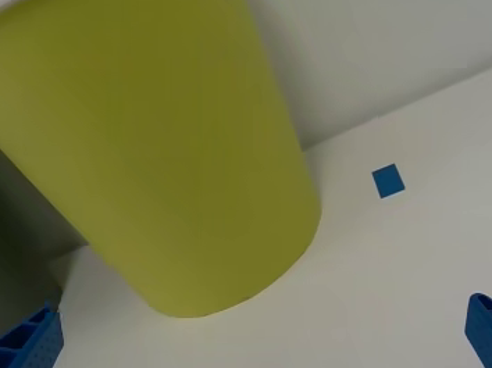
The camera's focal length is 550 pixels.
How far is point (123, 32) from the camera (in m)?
0.263
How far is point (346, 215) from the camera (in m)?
0.394
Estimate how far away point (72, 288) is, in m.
0.479
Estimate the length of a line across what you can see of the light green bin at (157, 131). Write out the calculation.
Actual size ~ 16.1 cm
Edges: (41, 192), (272, 74)
Size in the image = sqrt((272 - 41)**2 + (192 - 74)**2) = 259 px
